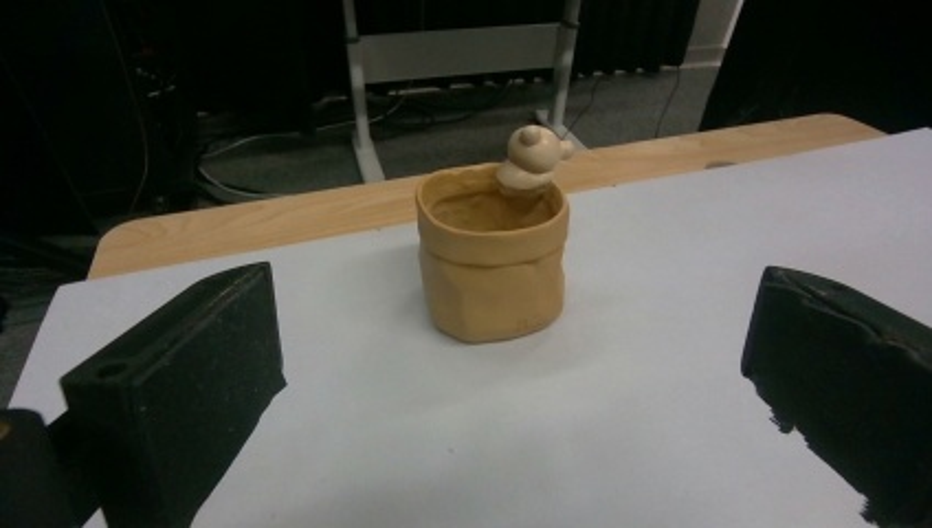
<question>From this photo, how wide is the tan pot at (493, 265) in inches?</question>
<answer>2.8</answer>
